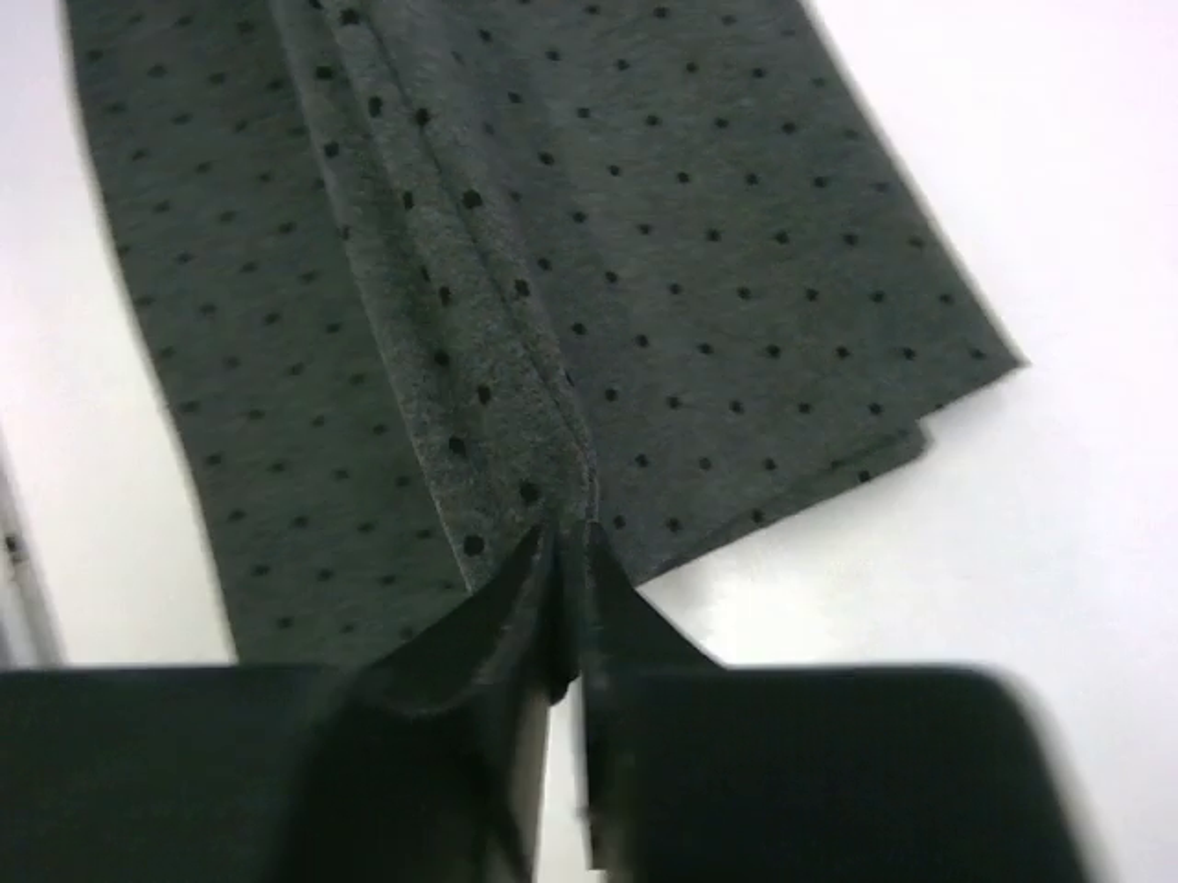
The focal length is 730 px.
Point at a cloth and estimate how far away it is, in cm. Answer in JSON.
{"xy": [623, 363], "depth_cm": 24.5}
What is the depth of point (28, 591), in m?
0.28
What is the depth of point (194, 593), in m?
0.27
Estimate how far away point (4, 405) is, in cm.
27.8
